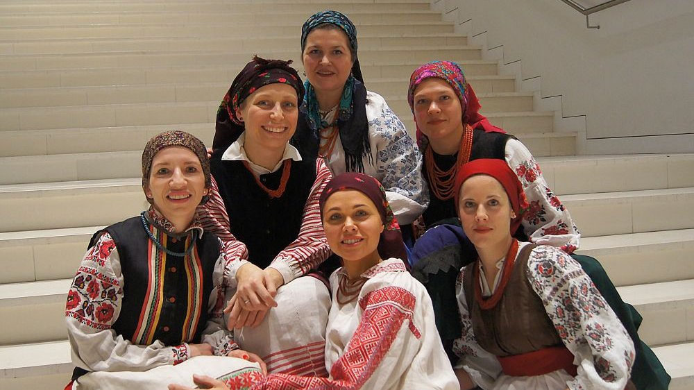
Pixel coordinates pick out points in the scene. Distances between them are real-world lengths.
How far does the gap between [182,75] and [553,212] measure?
343 cm

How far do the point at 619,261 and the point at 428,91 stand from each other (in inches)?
46.9

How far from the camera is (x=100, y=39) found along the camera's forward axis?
511 centimetres

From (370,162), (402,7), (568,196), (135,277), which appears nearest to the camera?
(135,277)

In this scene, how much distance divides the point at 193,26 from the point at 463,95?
13.7ft

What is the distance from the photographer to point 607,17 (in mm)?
3992

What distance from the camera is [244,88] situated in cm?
196

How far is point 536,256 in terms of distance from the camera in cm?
168

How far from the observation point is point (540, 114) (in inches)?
180

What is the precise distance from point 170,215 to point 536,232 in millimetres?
1198

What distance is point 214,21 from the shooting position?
5828mm

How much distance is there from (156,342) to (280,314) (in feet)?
1.14

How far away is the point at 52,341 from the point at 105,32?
13.0ft

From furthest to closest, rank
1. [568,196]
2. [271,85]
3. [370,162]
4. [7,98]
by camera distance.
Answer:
[7,98] > [568,196] > [370,162] > [271,85]

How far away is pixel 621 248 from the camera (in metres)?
2.54

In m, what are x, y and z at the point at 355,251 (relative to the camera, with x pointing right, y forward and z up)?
(0.02, 1.64, -0.16)

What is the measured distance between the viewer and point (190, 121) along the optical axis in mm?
4008

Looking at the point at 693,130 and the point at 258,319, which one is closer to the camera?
the point at 258,319

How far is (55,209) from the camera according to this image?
2688mm

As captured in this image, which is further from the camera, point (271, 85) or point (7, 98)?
point (7, 98)

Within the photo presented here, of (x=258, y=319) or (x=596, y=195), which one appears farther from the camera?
(x=596, y=195)

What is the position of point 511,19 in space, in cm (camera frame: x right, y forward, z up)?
(150, 532, 160)

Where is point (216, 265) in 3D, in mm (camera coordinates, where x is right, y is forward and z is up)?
(-395, 1772, -214)
